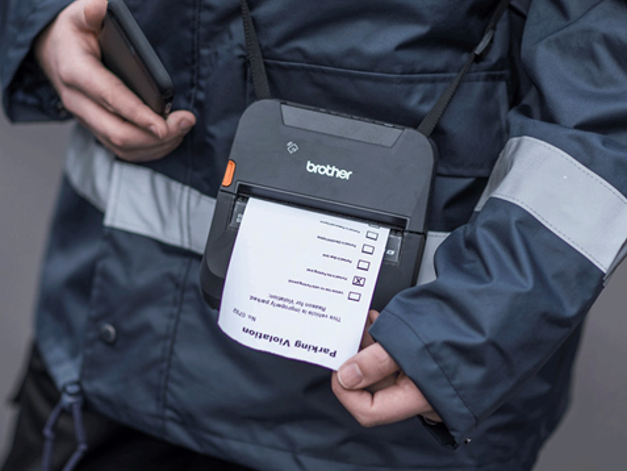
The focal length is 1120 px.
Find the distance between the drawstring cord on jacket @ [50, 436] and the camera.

approx. 94.5 cm

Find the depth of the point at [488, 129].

approx. 83.3 cm

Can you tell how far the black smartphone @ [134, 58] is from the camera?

approx. 81.4 cm

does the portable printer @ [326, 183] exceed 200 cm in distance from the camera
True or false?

false

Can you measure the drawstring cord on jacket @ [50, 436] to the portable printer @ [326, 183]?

approx. 34.9 cm

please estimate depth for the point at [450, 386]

approx. 73.4 cm

